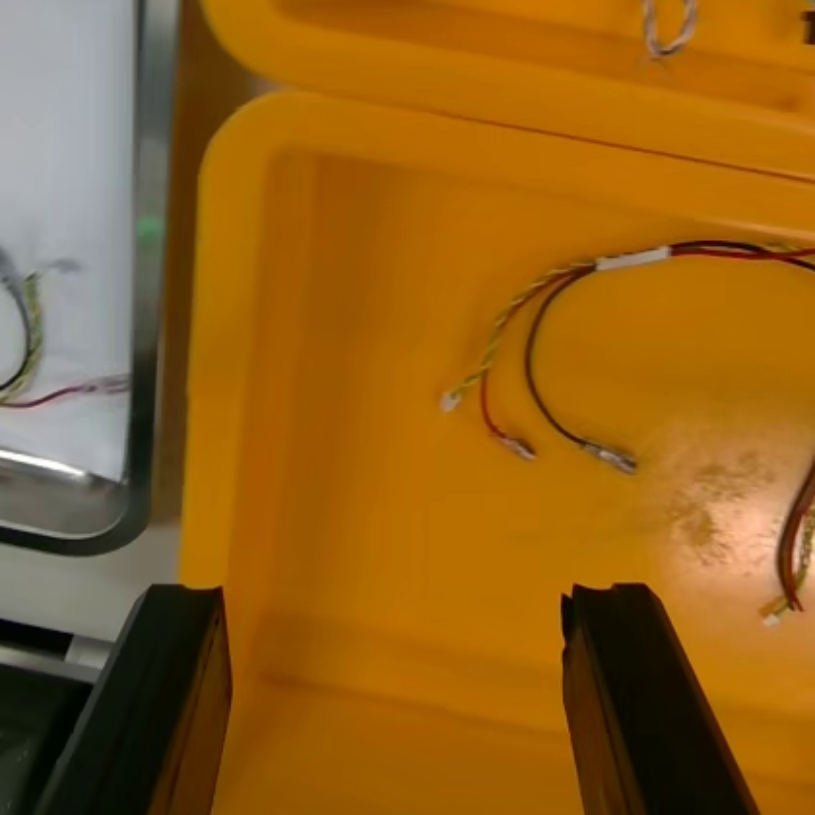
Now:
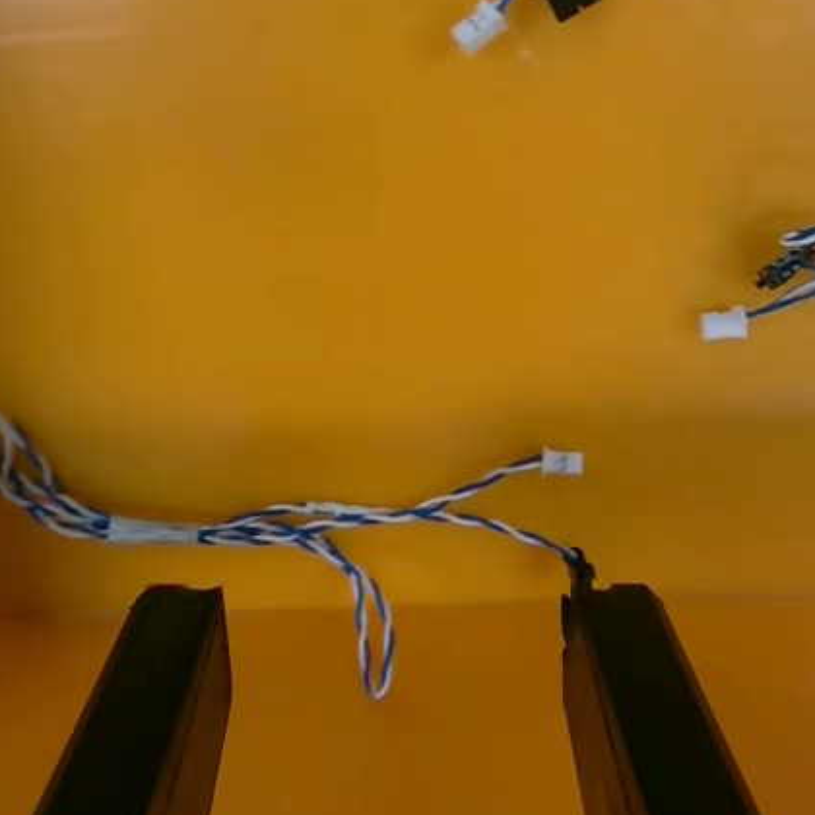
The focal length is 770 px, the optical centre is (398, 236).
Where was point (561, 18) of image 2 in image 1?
out of view
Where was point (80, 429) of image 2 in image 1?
out of view
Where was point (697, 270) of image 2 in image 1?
out of view
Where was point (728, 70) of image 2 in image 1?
out of view
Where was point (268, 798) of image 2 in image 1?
[612, 62]
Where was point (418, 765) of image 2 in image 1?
[712, 76]
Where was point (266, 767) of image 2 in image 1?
[604, 56]
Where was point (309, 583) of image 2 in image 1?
[613, 0]
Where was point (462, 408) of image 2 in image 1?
out of view
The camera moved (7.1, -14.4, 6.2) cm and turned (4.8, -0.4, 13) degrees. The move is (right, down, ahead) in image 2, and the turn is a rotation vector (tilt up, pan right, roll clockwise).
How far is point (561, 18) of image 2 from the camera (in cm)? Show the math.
Match in image 1: out of view, so can't triangulate
Estimated depth ≈ 12.8 cm
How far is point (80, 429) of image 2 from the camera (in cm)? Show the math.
Match in image 1: out of view, so can't triangulate
Estimated depth ≈ 16.4 cm
